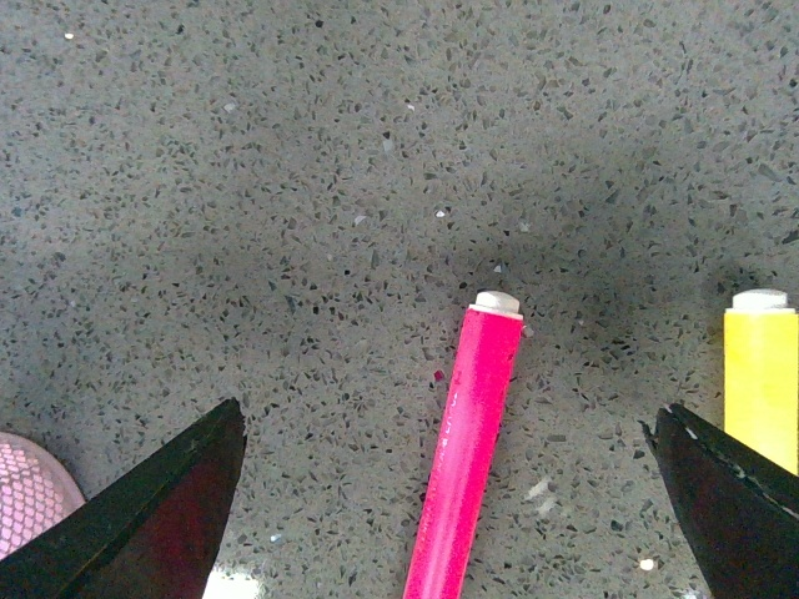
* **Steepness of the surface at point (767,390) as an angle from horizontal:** 5 degrees
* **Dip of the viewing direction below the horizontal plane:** 79 degrees
